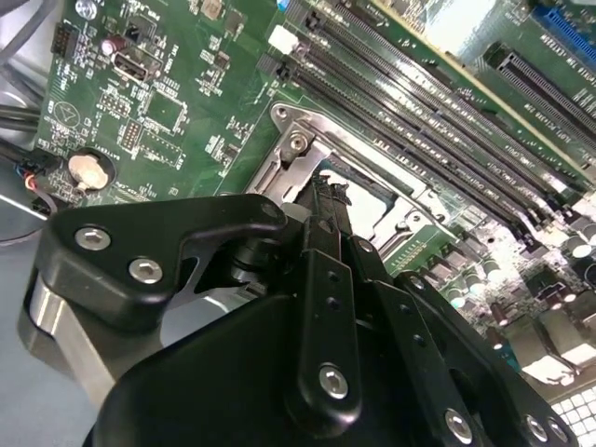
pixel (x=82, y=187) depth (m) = 0.19
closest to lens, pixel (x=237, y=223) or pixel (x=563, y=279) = pixel (x=237, y=223)
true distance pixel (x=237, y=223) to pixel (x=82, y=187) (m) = 0.13
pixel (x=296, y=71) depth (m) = 0.15
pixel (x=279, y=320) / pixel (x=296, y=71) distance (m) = 0.11
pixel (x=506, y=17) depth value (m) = 0.13
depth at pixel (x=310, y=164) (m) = 0.17
